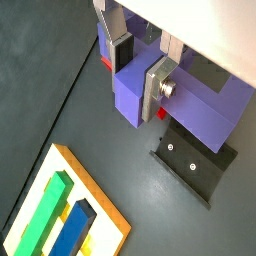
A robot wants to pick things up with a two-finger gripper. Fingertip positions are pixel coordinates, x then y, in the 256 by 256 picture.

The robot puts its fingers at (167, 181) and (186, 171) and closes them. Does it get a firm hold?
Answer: Yes

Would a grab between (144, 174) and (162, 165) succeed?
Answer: No

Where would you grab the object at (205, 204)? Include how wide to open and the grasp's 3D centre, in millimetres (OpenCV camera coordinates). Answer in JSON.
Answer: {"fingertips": [[174, 184], [182, 169]], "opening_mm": 28, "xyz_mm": [104, 70, 302]}

